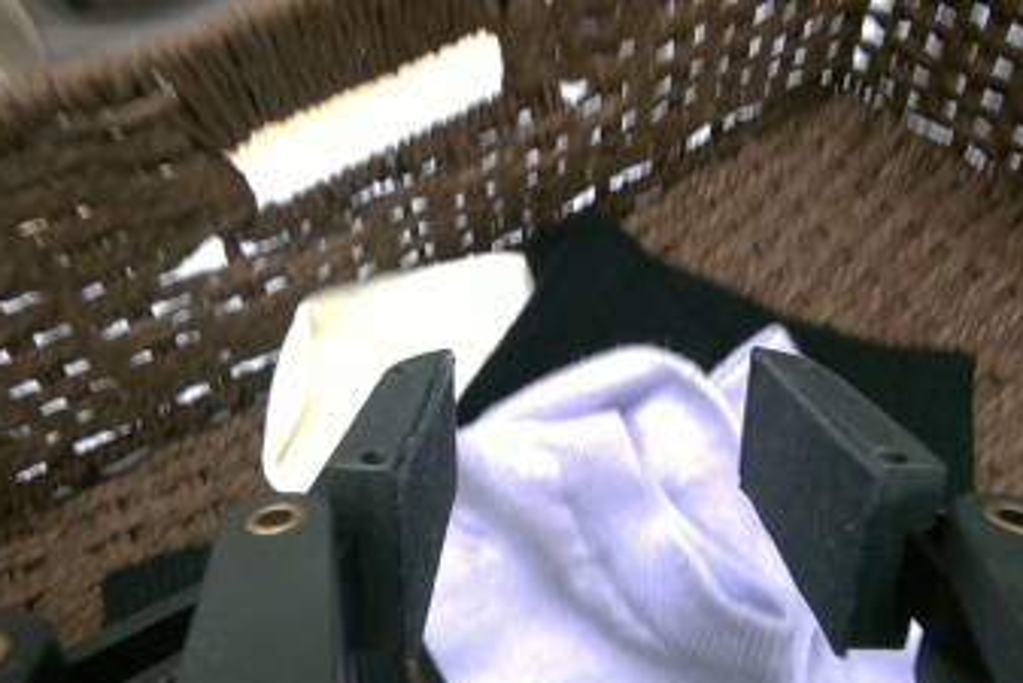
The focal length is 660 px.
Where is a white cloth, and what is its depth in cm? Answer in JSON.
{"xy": [438, 308], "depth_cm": 20.6}
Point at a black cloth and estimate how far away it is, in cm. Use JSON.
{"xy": [614, 299], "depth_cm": 17.4}
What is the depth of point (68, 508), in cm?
20.2
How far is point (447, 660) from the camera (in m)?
0.15
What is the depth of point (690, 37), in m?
0.21
